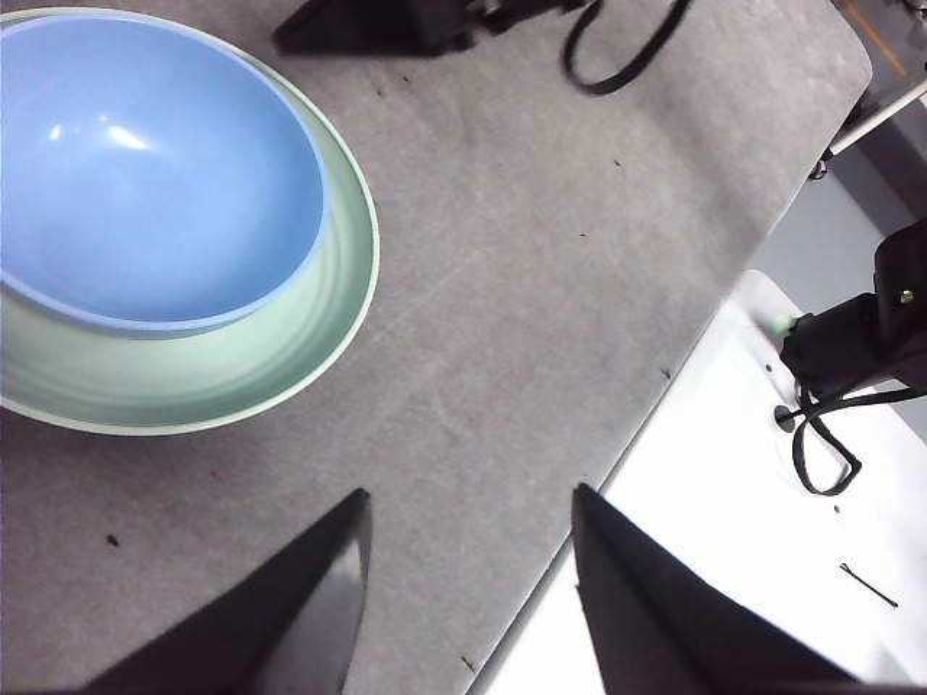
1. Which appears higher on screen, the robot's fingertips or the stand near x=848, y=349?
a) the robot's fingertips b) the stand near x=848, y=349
b
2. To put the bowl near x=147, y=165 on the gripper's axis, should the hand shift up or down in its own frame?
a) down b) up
b
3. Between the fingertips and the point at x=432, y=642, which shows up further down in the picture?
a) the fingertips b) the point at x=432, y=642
b
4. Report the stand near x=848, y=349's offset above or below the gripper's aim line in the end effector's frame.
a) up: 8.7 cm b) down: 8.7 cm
b
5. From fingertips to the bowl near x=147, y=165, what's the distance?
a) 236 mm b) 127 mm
a
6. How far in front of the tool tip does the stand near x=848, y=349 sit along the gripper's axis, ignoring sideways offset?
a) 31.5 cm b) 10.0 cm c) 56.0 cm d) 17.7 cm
a
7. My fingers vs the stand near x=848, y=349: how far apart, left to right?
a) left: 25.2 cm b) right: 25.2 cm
b
